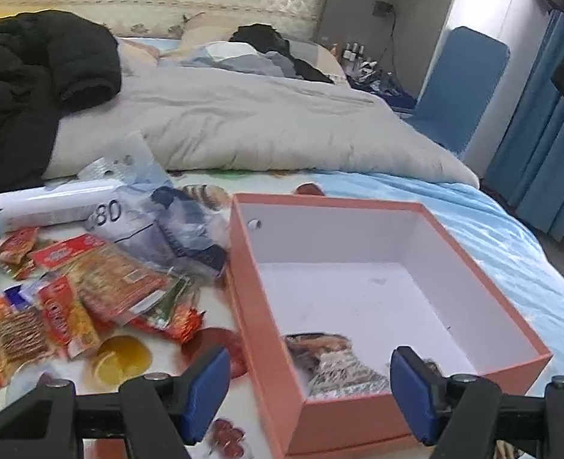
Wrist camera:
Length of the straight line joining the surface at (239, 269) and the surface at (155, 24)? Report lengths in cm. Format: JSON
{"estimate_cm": 165.1}
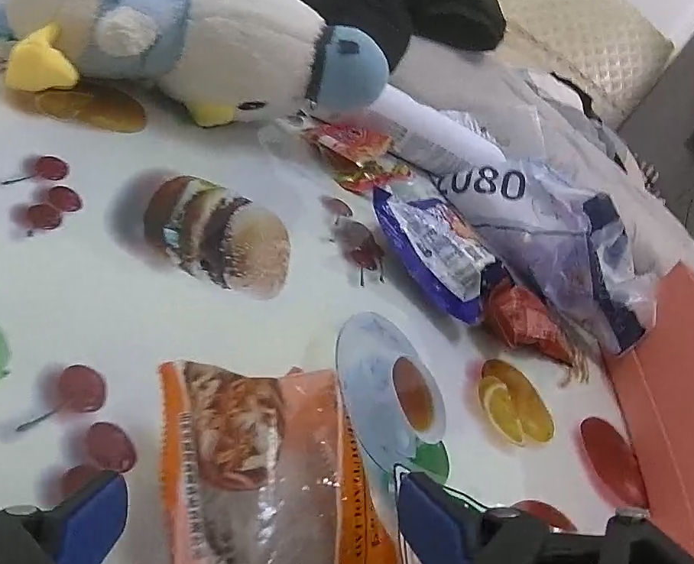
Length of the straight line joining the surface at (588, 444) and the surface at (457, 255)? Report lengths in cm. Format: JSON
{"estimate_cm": 16.4}
